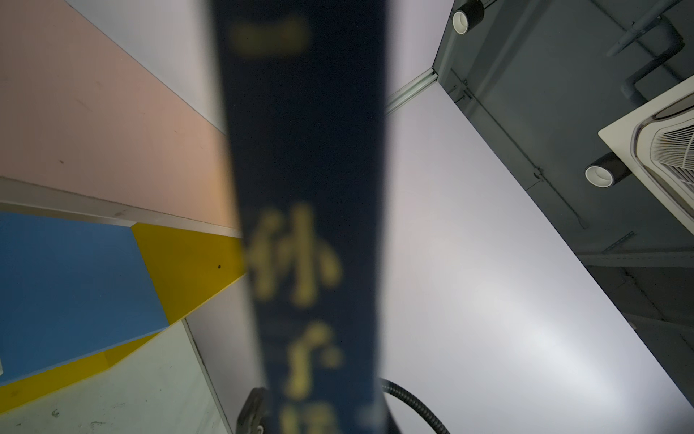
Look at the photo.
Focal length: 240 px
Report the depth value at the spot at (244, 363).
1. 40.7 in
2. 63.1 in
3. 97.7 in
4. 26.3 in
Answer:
4
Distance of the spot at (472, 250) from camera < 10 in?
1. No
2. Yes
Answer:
1
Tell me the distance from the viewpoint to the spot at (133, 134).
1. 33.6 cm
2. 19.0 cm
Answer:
2
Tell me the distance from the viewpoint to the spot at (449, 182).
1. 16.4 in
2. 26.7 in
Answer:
2
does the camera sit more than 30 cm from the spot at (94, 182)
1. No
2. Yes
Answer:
1
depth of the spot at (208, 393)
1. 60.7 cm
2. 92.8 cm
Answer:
1
